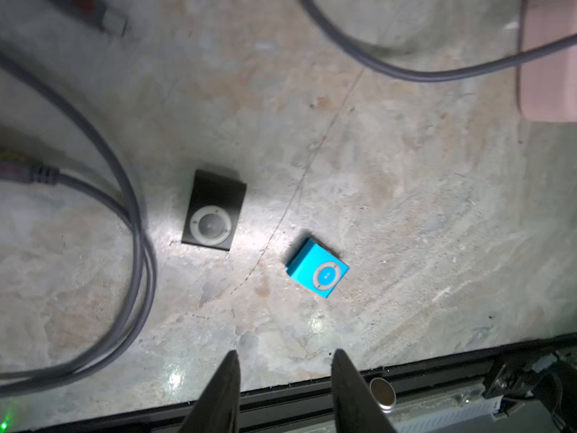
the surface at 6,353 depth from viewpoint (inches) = 5.4
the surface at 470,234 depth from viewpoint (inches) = 8.8
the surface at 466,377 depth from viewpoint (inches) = 12.5
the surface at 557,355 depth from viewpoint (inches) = 13.6
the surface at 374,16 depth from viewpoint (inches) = 5.4
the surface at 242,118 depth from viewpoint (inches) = 5.3
